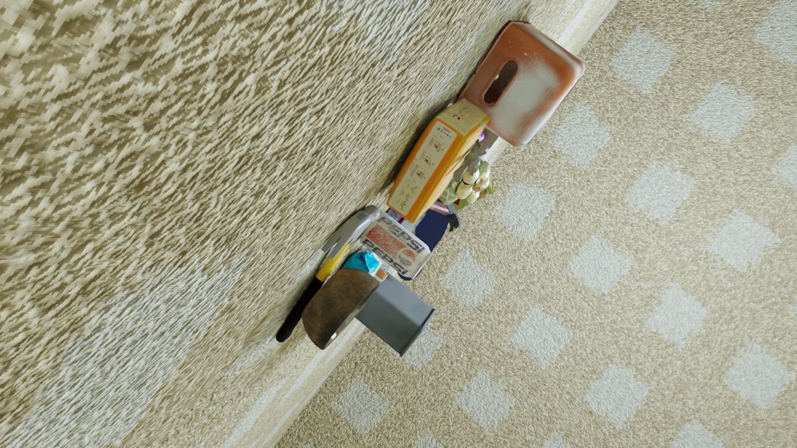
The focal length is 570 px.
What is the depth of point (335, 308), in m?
1.011
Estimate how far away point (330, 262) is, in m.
1.008
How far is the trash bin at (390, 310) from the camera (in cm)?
141.1
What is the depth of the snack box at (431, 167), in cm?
101.7
